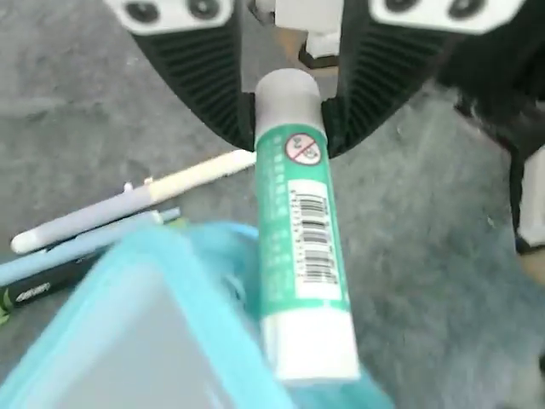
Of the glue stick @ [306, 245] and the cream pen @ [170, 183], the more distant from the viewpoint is the cream pen.
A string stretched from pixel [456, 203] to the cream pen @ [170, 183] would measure 16.9 cm.
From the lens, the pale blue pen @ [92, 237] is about 21.0 cm away.
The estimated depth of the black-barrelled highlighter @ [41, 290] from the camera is 20.2 cm.
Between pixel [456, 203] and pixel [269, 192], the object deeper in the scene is pixel [456, 203].
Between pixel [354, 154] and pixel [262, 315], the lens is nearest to pixel [262, 315].
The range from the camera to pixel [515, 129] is 24.2 cm.
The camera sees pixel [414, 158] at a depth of 23.8 cm.
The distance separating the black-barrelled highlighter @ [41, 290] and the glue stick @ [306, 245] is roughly 17.0 cm.
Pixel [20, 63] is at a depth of 26.9 cm.
